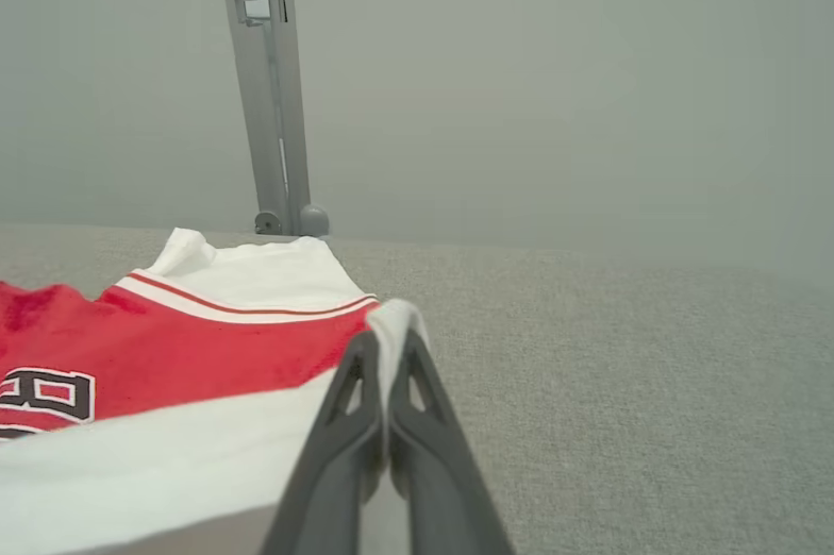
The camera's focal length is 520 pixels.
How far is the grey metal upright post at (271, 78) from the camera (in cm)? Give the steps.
Physical span: about 6.7 cm
Opposite edges: (238, 83), (300, 75)
Span in pixels = sqrt((300 - 238)^2 + (83 - 75)^2) = 63 px
Depth = focal length * physical span / span in pixels = 520 * 6.7 / 63 = 55.3 cm
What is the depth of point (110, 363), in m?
0.26
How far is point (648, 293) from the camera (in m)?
0.33
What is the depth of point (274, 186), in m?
0.63
